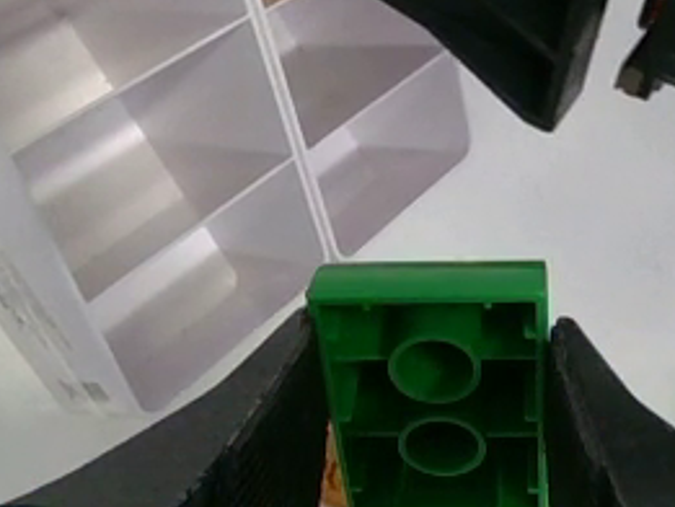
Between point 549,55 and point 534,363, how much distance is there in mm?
129

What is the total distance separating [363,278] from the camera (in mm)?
140

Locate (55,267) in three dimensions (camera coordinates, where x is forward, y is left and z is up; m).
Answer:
(0.315, 0.082, -0.004)

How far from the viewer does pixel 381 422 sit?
15.1cm

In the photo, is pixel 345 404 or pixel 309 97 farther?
pixel 309 97

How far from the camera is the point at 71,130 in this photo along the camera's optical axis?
1.373ft

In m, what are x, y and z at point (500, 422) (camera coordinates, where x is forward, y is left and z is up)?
(0.148, -0.024, -0.025)

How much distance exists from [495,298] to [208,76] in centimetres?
25.8

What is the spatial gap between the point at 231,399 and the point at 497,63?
0.595ft

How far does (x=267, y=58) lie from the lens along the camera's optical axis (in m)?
0.349

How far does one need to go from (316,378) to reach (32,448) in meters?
0.293

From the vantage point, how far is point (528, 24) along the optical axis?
0.255 m

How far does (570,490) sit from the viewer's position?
0.102m

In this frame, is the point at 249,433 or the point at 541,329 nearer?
the point at 249,433

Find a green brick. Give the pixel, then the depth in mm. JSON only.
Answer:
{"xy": [428, 386], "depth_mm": 146}

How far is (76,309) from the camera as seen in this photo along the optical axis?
32.4cm

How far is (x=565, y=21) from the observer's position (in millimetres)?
237

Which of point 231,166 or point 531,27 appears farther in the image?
point 231,166
